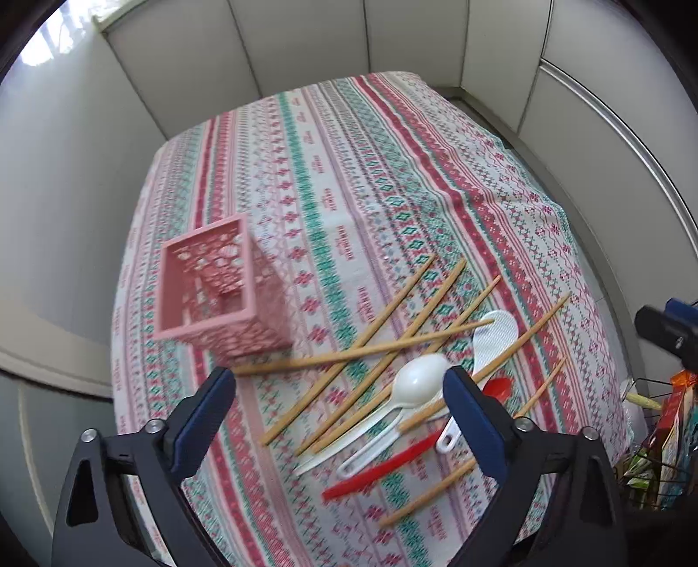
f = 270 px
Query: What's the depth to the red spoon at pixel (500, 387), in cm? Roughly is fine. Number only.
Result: 20
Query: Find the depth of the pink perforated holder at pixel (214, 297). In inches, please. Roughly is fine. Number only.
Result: 9
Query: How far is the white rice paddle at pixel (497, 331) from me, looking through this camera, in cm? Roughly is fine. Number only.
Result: 22
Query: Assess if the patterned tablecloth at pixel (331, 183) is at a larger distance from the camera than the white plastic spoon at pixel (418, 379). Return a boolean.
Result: True
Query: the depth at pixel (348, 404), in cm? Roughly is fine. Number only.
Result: 21
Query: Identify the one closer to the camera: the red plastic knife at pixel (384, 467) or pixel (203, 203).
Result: red plastic knife at pixel (384, 467)
